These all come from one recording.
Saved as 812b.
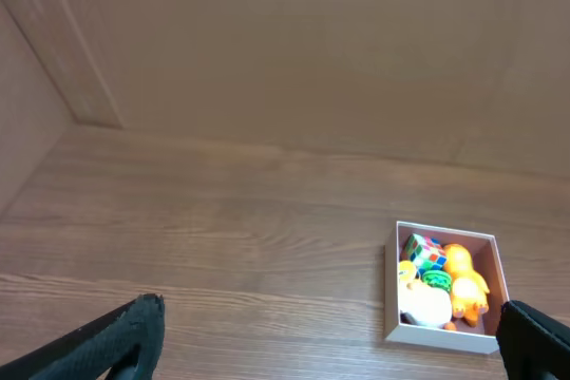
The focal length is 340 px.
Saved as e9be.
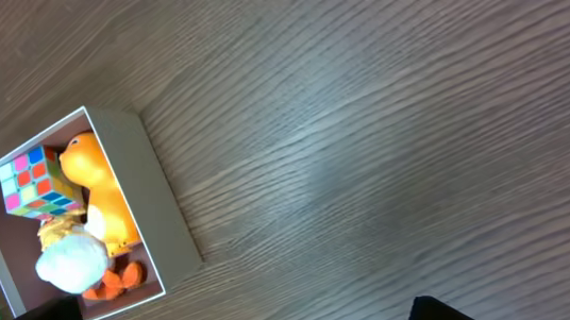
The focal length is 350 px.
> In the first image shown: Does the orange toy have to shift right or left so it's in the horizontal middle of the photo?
Left
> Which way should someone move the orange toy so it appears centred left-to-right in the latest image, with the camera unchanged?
Right
